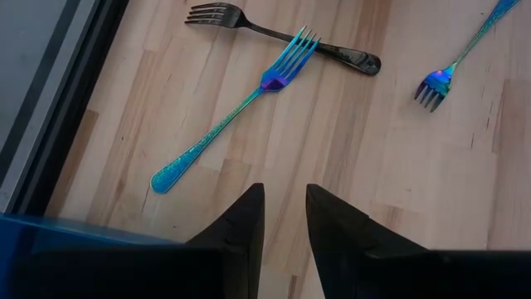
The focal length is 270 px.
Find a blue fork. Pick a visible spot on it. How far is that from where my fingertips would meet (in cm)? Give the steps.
Where the fingertips would meet: pixel (292, 199), depth ≈ 11.0 cm
Blue fork: pixel (277, 77), depth ≈ 25.7 cm
Ahead = object depth - fingertip depth = 25.7 - 11.0 = 14.7 cm
Right of the fingertips ≈ 0.0 cm
Down from the fingertips ≈ -9.0 cm
Straight-line distance = sqrt(ahead^2 + right^2 + down^2) = sqrt(14.7^2 + 0.0^2 + (-9.0)^2) = 17.2 cm
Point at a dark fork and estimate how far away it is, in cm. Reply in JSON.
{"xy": [220, 13], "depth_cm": 26.8}
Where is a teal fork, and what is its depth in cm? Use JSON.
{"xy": [436, 83], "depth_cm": 24.3}
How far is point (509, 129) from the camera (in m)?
0.234
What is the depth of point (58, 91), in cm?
26.1
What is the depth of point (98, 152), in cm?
26.2
